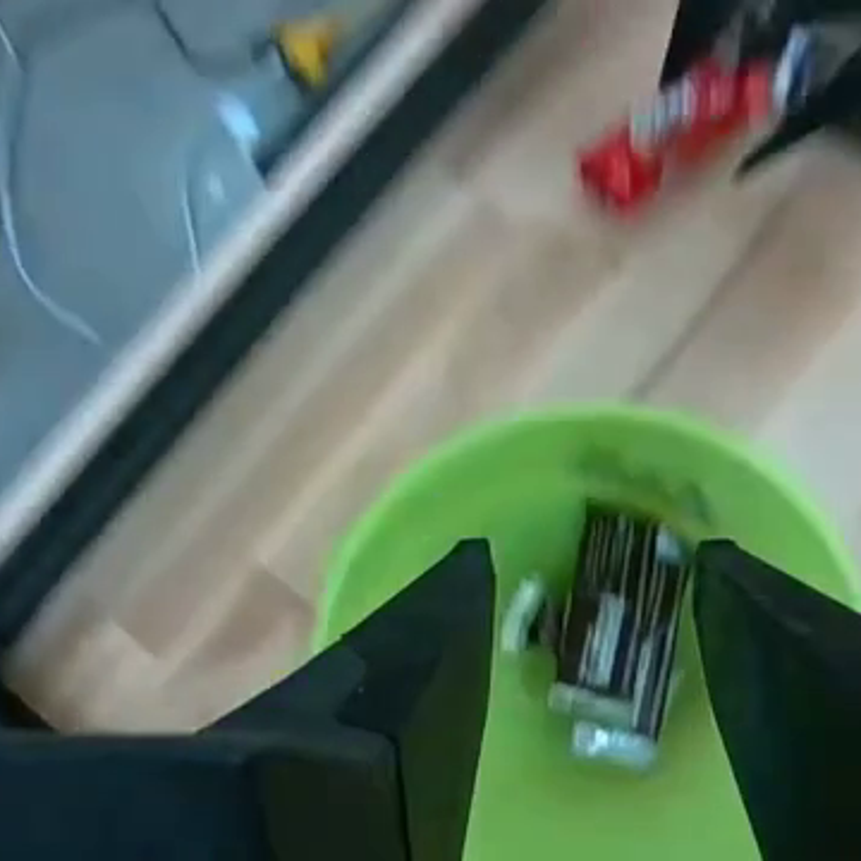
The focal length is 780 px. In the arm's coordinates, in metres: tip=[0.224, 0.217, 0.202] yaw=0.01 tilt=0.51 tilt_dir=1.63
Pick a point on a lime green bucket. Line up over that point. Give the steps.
Lime green bucket: at (501, 489)
Going straight down, the gripper lands at: (568, 566)
Gap right in the image ≈ -0.023 m
Gap up in the image ≈ 0.025 m
Image right, in the arm's axes = (cos(yaw), sin(yaw)) = (cos(0.01), sin(0.01)) = (1.000, 0.010)
Image up, in the arm's axes = (-sin(yaw), cos(yaw)) = (-0.010, 1.000)
Move = gap right × image right + gap up × image up = -0.023 × (1.000, 0.010) + 0.025 × (-0.010, 1.000) = (-0.023, 0.025) m
Target = tip + move = (0.224, 0.217) + (-0.023, 0.025) = (0.201, 0.242) m
Length of the move = √((-0.023)² + 0.025²) = 0.034 m
Lined up before the move (within 0.02 m)? 0.034 ≥ 0.02, so no
